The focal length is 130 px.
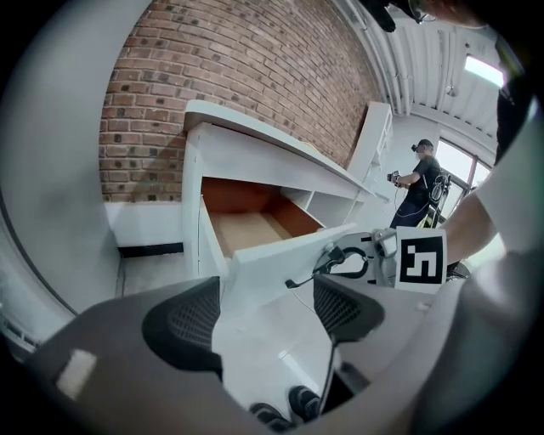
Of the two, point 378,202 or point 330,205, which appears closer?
point 330,205

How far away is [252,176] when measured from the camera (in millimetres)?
237

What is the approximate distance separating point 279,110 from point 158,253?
4.025 ft

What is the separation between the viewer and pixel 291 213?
42.7 centimetres

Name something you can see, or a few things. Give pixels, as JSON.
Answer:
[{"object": "brick wall", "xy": [229, 76]}]

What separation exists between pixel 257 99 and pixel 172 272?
3.736 ft

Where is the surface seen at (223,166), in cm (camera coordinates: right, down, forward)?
(-7.6, -8.4, 19.5)

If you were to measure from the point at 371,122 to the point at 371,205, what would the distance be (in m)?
1.066

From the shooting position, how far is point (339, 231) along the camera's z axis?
197 mm

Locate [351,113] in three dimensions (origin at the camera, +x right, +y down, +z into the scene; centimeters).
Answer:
(93.5, -120.8, 108.4)

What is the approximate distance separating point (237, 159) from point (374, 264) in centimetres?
26.9

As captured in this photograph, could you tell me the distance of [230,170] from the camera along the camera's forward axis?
0.676ft

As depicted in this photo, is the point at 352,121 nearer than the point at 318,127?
No

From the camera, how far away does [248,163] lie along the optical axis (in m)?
0.217

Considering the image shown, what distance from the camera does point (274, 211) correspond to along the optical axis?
1.588 ft

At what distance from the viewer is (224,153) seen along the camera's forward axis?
7.24 inches

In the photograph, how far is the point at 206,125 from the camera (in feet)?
0.478

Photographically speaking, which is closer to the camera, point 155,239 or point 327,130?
point 155,239
